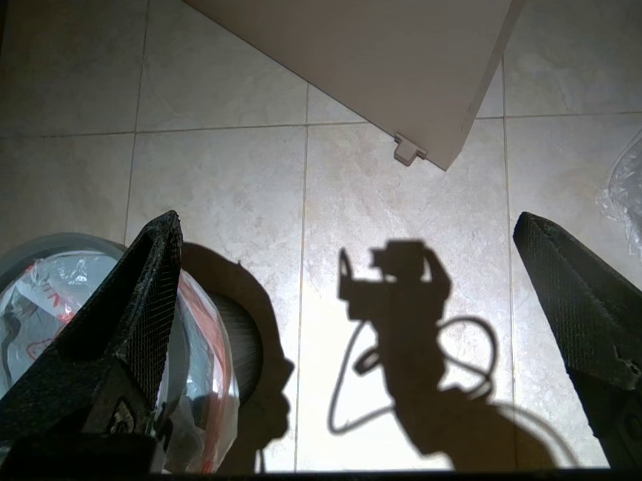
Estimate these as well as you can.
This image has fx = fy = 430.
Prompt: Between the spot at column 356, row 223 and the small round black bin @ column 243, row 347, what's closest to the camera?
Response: Closer: the small round black bin @ column 243, row 347

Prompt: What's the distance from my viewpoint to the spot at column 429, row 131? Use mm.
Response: Looks like 570 mm.

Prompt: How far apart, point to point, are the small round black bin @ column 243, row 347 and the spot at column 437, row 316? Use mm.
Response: About 280 mm apart.

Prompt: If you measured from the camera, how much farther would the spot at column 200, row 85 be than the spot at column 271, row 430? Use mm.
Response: Something like 114 mm.

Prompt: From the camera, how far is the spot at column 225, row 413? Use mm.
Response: Depth: 404 mm.

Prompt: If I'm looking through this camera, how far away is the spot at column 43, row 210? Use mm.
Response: Close to 781 mm.

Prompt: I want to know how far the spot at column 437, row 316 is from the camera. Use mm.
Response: Roughly 623 mm.

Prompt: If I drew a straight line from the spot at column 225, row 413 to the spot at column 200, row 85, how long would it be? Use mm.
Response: That's roughly 573 mm.

